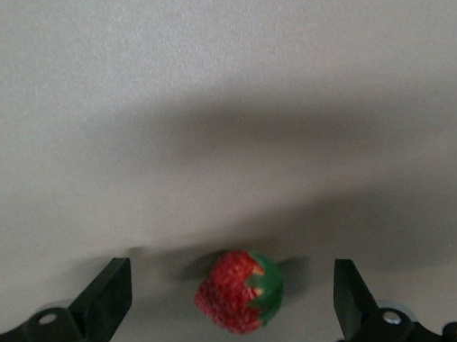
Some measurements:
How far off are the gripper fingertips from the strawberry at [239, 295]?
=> 22 mm
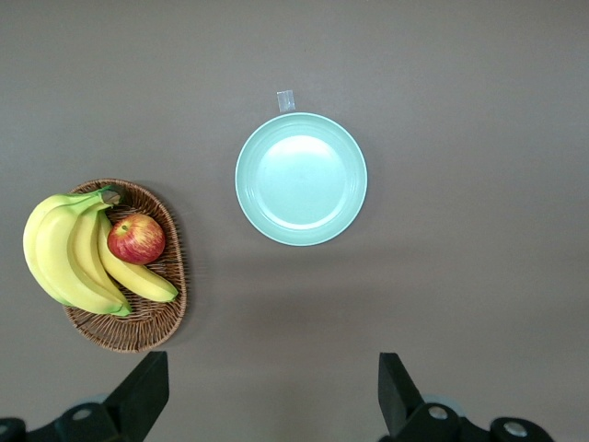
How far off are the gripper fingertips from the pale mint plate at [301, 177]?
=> 409 mm
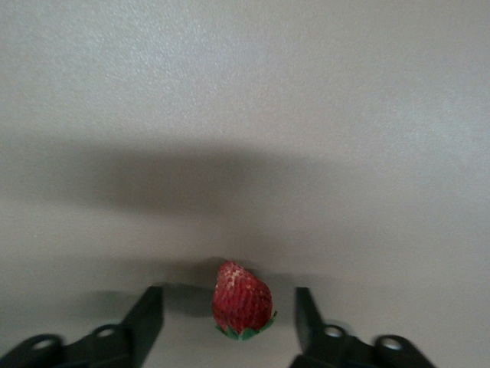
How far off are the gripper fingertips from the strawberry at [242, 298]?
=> 35 mm
